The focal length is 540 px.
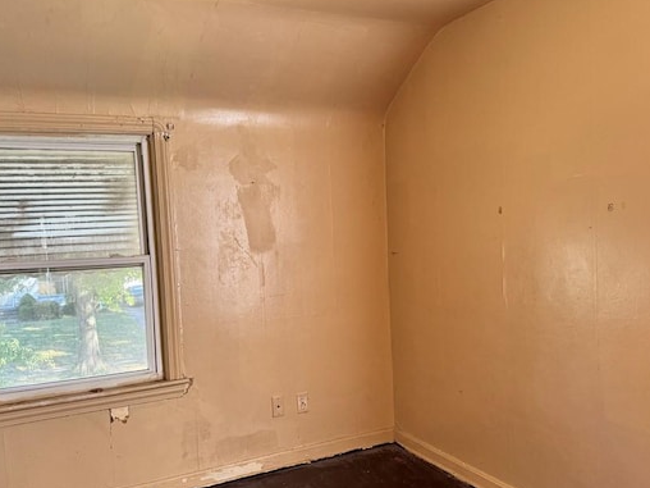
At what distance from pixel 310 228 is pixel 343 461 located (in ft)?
4.33

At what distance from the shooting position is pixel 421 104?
291 centimetres

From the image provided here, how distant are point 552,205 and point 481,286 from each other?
528 mm

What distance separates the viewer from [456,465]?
277 centimetres

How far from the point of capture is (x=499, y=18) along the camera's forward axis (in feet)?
8.03

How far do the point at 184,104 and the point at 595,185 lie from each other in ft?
6.08

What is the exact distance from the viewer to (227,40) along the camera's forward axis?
8.03 ft

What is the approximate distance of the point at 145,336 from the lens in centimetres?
264

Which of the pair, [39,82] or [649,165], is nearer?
[649,165]

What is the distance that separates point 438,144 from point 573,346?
1.19 metres

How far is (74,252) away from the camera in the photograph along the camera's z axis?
2.49 meters

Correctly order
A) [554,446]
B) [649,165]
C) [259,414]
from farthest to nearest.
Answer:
[259,414] → [554,446] → [649,165]

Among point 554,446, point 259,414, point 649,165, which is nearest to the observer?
point 649,165

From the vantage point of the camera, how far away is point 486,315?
2.58 m

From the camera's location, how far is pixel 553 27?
2.21 m

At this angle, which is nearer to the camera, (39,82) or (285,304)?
(39,82)

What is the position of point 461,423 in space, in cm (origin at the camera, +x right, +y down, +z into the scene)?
(69, 92, 275)

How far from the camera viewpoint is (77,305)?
2.50m

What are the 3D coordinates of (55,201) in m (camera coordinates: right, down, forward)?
(-1.25, -0.20, 2.46)

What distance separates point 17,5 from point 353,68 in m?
1.53

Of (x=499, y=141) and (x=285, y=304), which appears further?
(x=285, y=304)

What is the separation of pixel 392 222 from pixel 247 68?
1.18 metres

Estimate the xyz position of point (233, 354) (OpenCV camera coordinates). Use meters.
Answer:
(-0.48, 0.58, 2.79)
